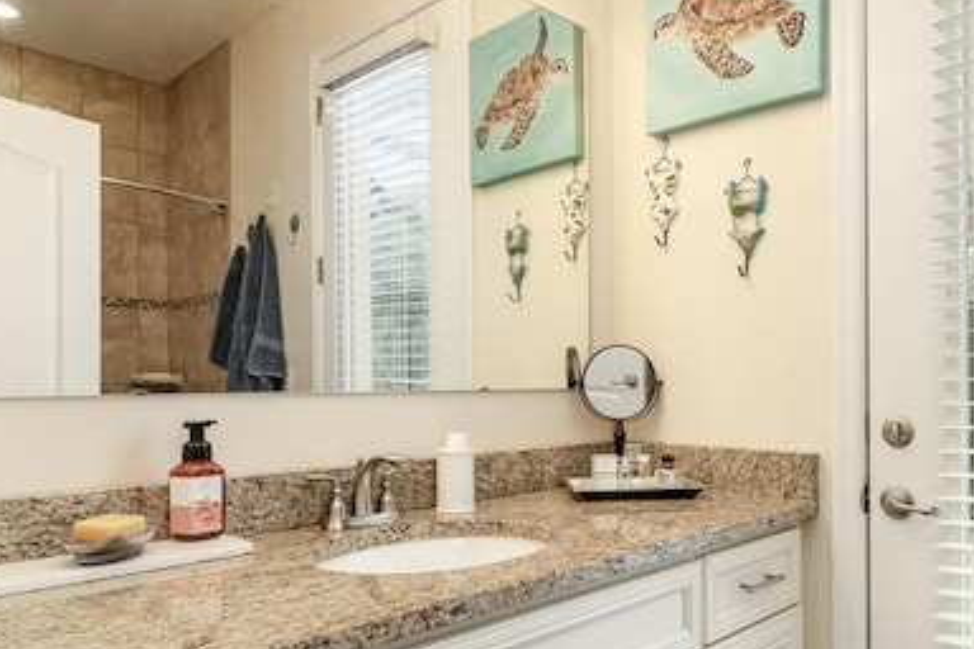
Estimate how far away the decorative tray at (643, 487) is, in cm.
153.4
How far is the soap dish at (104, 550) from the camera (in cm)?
96.1
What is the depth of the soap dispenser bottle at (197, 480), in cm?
110.0
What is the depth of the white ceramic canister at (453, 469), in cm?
143.8
